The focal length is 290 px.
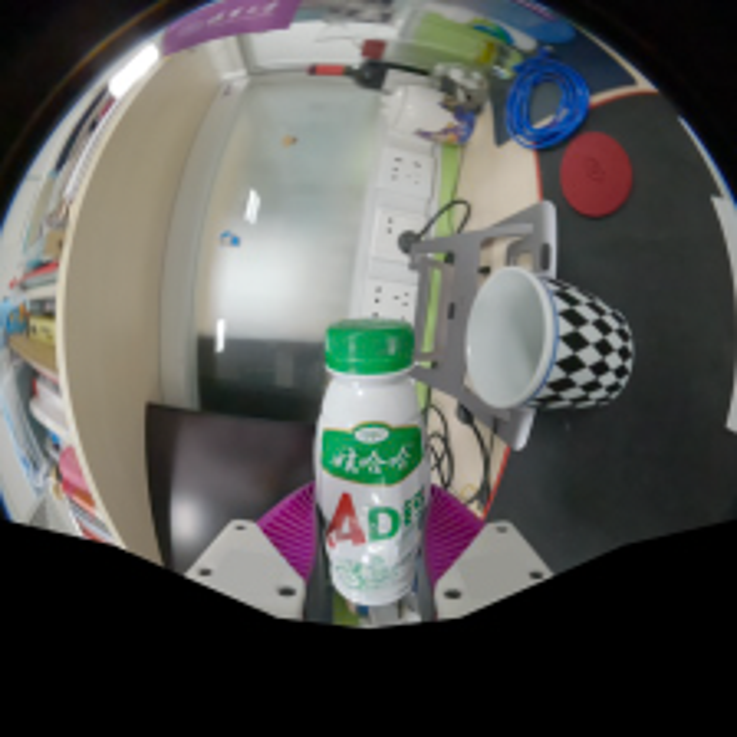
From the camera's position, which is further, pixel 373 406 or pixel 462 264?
pixel 462 264

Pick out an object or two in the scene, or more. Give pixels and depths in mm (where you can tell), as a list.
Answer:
- dark tabletop (199, 462): 367 mm
- black-and-white chequered band (590, 347)

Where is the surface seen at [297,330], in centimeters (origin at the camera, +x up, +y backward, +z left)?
(5.9, -45.7, 11.8)

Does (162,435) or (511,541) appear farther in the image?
(162,435)

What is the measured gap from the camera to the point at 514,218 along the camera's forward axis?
0.238 metres

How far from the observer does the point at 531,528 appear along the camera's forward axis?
0.201m

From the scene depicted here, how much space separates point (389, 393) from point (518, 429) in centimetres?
19.5

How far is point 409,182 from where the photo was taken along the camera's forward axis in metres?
0.384

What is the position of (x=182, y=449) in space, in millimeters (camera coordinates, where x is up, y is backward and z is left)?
(-127, -362, 291)

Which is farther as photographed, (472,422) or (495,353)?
(472,422)

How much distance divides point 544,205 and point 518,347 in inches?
5.76

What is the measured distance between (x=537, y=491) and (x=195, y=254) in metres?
0.557

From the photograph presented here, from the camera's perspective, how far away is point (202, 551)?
1.143 ft

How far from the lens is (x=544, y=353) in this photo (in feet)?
0.364

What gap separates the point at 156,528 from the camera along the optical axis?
1.072ft

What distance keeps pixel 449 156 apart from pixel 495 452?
46.7 centimetres

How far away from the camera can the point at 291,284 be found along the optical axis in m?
0.437

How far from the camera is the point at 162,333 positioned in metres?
0.391
